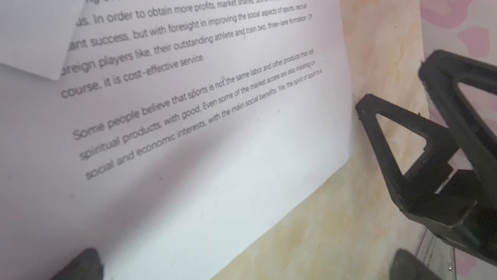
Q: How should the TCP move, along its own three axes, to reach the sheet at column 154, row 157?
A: 30 mm left, then 23 mm up, then 23 mm forward
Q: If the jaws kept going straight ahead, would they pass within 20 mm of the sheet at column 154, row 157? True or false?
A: false
